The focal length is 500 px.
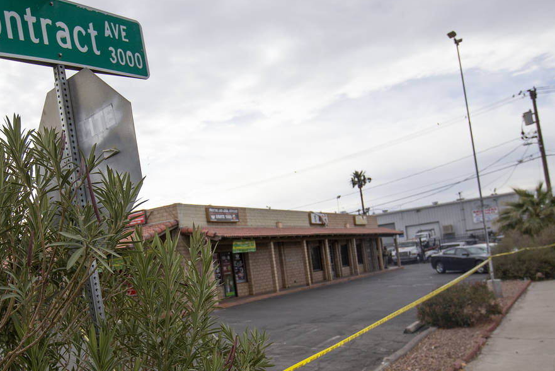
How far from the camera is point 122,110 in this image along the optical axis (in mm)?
2343

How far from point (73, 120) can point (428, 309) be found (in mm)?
9615

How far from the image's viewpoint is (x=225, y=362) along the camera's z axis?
2.25 m

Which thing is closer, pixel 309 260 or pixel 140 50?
pixel 140 50

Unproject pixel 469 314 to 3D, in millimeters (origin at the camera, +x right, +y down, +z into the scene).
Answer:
(3979, 2677, 10407)

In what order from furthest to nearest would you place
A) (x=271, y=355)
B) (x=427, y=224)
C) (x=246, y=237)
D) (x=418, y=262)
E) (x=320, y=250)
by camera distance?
(x=427, y=224), (x=418, y=262), (x=320, y=250), (x=246, y=237), (x=271, y=355)

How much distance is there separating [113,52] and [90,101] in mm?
499

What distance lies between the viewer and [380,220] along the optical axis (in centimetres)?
7178

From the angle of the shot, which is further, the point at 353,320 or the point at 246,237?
the point at 246,237

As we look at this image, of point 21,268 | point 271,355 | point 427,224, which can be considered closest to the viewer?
point 21,268

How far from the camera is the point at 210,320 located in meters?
2.28

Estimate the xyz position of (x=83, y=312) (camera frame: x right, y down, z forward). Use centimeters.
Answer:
(-82, 54, 215)

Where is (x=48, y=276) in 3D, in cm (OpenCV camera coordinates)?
(-86, 34, 192)

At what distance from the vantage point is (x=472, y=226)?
62.9 m

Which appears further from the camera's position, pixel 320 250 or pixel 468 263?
pixel 320 250

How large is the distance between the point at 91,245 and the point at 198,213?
1942 cm

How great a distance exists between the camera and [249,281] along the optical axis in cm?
2317

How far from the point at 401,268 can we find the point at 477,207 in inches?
1098

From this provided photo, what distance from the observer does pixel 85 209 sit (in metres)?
1.91

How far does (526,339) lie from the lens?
9186 mm

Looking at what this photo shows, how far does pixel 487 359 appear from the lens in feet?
26.0

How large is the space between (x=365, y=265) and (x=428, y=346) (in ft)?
92.1

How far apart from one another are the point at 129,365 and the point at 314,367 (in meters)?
6.55
